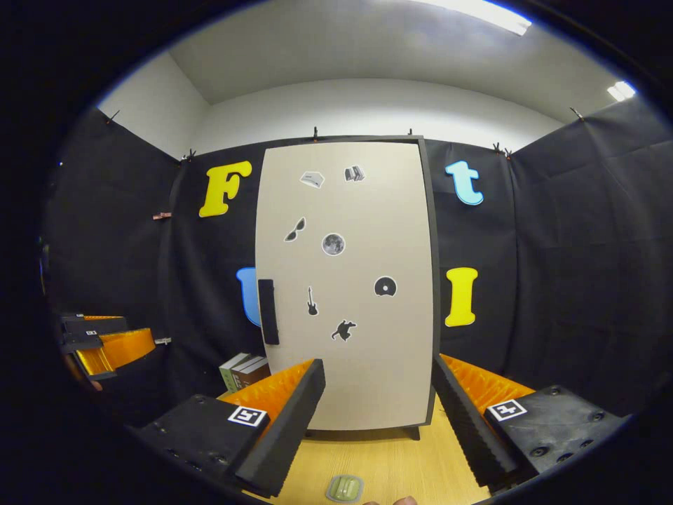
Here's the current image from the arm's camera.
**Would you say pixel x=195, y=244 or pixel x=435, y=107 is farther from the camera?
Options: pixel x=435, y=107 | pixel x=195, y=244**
pixel x=435, y=107

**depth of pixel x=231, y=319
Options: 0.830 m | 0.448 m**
0.830 m

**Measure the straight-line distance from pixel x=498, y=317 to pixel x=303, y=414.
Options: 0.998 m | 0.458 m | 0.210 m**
0.998 m

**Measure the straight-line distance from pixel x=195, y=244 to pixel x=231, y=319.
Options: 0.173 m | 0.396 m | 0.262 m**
0.396 m

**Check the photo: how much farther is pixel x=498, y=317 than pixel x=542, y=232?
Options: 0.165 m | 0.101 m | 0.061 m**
0.165 m

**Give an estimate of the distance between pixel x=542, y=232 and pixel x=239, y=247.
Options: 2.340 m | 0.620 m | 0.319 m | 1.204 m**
1.204 m

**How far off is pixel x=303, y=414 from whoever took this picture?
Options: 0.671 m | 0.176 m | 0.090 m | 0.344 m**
0.090 m

